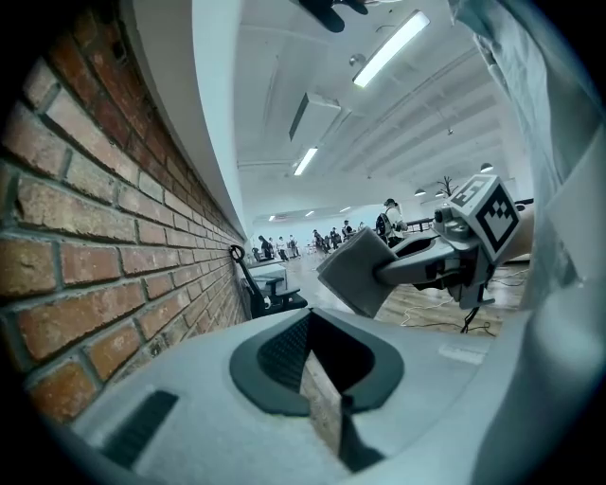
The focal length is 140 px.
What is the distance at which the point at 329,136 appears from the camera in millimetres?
2594

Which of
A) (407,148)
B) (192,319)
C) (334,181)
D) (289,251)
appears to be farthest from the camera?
(289,251)

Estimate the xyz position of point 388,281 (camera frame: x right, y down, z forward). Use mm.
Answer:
(109, 56, 168)

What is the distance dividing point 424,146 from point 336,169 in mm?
2987

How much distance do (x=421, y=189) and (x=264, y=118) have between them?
6552 mm

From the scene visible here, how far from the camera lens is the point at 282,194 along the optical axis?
174.85 inches

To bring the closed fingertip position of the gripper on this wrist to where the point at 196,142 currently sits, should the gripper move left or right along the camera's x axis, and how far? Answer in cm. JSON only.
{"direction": "left", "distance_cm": 36.3}

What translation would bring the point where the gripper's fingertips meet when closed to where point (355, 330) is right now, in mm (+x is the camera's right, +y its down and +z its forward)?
(21, -1, -38)

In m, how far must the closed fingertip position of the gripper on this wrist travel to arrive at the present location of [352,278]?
0.091

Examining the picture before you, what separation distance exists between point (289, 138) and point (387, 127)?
245.7 centimetres

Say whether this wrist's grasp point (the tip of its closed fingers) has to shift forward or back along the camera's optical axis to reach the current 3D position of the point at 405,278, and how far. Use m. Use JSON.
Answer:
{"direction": "forward", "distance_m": 0.042}

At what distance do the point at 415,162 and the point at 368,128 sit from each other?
2800mm

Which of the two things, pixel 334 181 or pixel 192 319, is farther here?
pixel 334 181

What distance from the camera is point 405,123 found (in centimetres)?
251.0

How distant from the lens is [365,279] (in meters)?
0.181

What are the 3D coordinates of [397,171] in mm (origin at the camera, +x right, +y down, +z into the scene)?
(3592, -2640, 4735)

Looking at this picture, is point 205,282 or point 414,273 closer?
point 414,273

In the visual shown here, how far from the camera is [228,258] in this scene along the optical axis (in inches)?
50.27

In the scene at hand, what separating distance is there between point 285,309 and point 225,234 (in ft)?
3.186

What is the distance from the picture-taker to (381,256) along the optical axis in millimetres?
173

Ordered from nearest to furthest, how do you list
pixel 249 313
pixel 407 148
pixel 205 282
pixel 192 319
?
pixel 192 319 < pixel 205 282 < pixel 249 313 < pixel 407 148

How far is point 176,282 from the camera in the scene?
0.315 m

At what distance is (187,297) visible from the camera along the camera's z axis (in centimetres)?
35.7

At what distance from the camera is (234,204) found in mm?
1122

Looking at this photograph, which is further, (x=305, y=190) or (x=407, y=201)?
(x=407, y=201)

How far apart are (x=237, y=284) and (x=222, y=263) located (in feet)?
1.705

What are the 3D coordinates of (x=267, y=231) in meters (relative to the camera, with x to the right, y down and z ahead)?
(-1.447, -0.286, 5.307)
